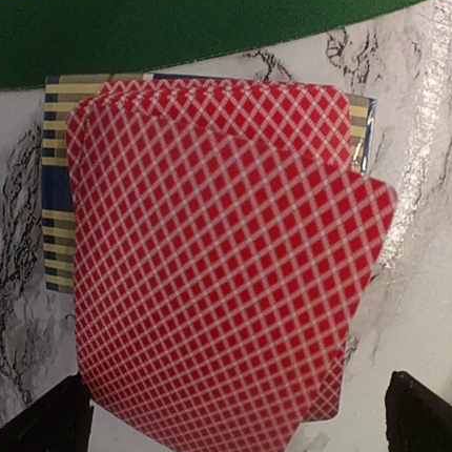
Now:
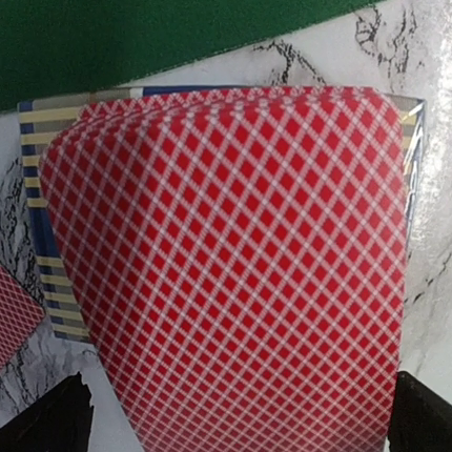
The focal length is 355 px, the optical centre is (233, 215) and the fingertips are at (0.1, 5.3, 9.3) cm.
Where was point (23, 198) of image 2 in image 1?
[32, 164]
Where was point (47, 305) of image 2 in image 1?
[44, 257]
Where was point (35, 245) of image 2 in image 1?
[42, 201]
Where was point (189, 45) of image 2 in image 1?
[191, 48]
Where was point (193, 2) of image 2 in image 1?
[198, 14]
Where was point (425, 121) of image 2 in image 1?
[375, 116]
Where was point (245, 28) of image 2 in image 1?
[237, 38]
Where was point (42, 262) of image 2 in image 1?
[46, 215]
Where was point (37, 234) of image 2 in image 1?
[46, 191]
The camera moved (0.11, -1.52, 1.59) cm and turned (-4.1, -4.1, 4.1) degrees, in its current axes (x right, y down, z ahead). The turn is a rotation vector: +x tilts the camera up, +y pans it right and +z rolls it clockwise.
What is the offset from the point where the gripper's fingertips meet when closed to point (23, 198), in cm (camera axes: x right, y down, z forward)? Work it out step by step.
Same point in image 1: (32, 164)
Lens distortion: too large to triangulate
Depth ≈ 9.8 cm
Right of the camera ≈ -6.6 cm
Down from the camera ≈ -0.5 cm
From the fingertips = (right, down, depth) - fingertips = (-6.6, -0.5, 9.8) - (0.1, 5.3, 9.3) = (-6.7, -5.8, 0.5) cm
Would the fingertips close on that exact spot? no
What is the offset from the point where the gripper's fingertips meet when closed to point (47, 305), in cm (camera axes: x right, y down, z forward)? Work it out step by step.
Same point in image 1: (44, 257)
Lens distortion: large, but it mostly cancels out here
Without the rotation = (44, 257) rotated by (4.1, 4.1, -4.1) degrees = (79, 242)
Disparity in y = 242 - 305 = -63 px
Pixels from centre = 242 - 215 = 27 px
Depth = (focal length × move down - pixels from centre × move ahead) / disparity = (355 × (-1.52) - 27 × 1.59) / (-63) = (-539.6 - 42.93) / (-63) = -582.53 / (-63) = 9.2 cm
Right of the camera ≈ -5.5 cm
Down from the camera ≈ 2.6 cm
From the fingertips = (right, down, depth) - fingertips = (-5.5, 2.6, 9.2) - (0.1, 5.3, 9.3) = (-5.6, -2.7, -0.1) cm
Would the fingertips close on that exact spot? no
